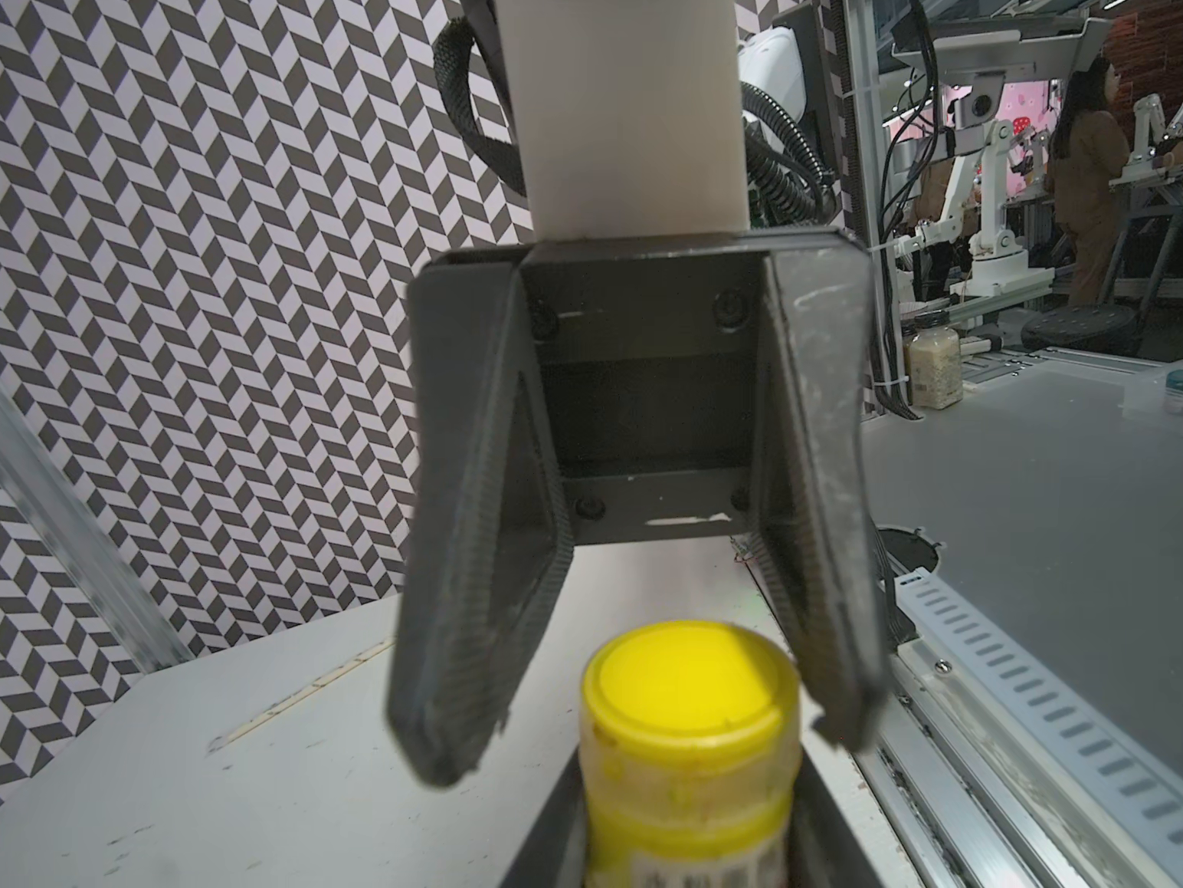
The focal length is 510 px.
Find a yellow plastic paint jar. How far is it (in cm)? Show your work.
Location: (691, 720)
Edge pixels: (579, 754), (800, 754)
Apparent span = 800 − 579 = 221 px
Real span ≈ 3.0 cm
Distance from the camera = focal length × real span ÷ apparent span = 510 × 3.0 ÷ 221 = 6.9 cm
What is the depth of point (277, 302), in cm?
56.8
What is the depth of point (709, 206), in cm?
10.9
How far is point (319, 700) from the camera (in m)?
0.47
